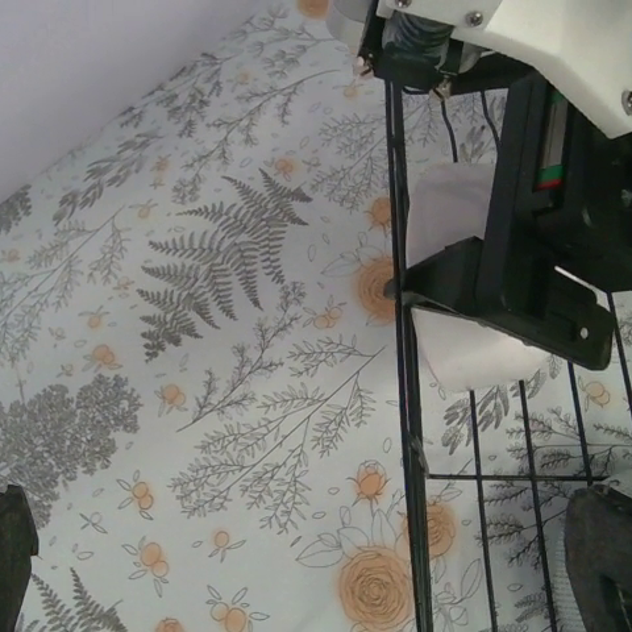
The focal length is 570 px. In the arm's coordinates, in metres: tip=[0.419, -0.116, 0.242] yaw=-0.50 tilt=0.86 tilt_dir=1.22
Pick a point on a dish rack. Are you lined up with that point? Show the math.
Dish rack: at (465, 477)
Going straight down, the gripper lands at: (374, 551)
Offset right in the picture: about 0.052 m
Offset up in the picture: about 0.036 m
Picture right, in the arm's axes = (cos(yaw), sin(yaw)) = (cos(-0.50), sin(-0.50)) = (0.878, -0.479)
Picture up, in the arm's axes = (-sin(yaw), cos(yaw)) = (0.479, 0.878)
Move = offset right * picture right + offset up * picture up = 0.052 * (0.878, -0.479) + 0.036 * (0.479, 0.878) = (0.063, 0.007) m
Target = tip + move = (0.419, -0.116) + (0.063, 0.007) = (0.482, -0.109) m
Length of the move = sqrt(0.063^2 + 0.007^2) = 0.063 m
Lined up (within 0.02 m)? 0.063 >= 0.02, so no
